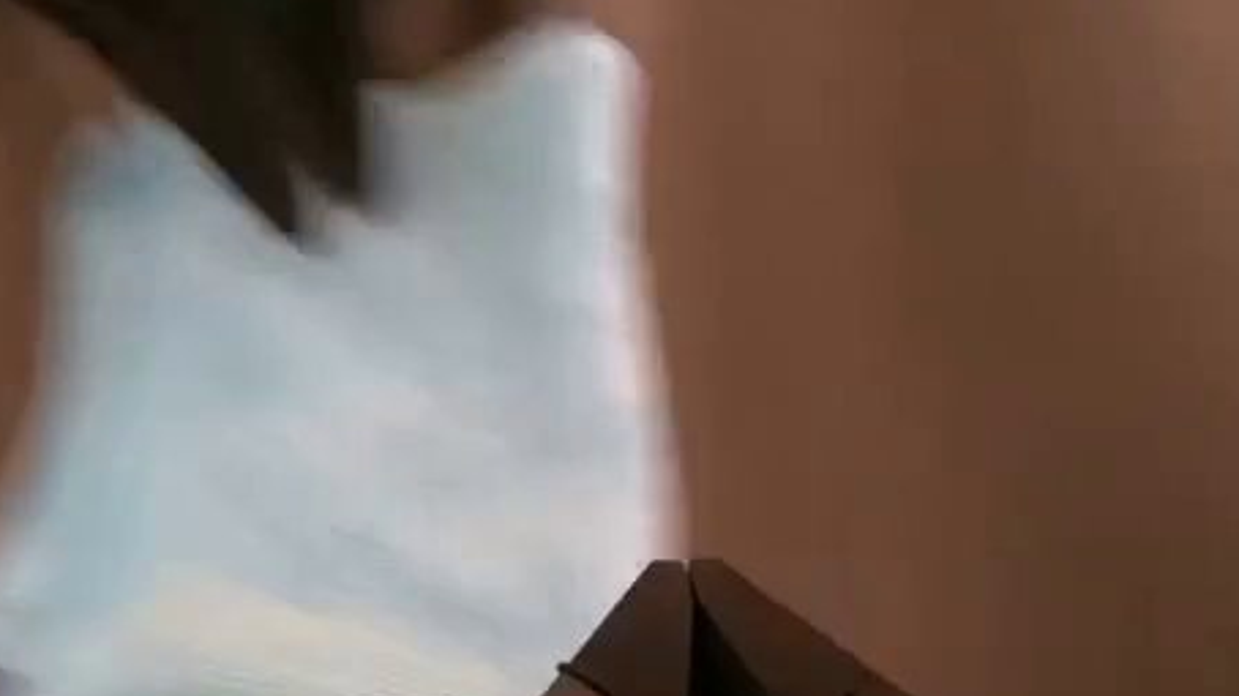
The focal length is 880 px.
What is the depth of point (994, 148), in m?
0.28
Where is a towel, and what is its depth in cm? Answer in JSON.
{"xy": [347, 468], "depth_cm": 22.3}
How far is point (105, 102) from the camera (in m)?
0.28
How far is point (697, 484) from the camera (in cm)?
22.3
